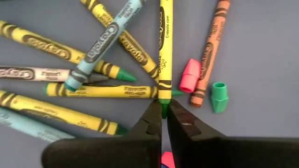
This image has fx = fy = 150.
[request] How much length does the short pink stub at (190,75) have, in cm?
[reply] 2.5 centimetres
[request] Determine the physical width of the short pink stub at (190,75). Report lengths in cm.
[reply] 1.2 centimetres
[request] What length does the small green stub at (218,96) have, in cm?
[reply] 2.4 centimetres
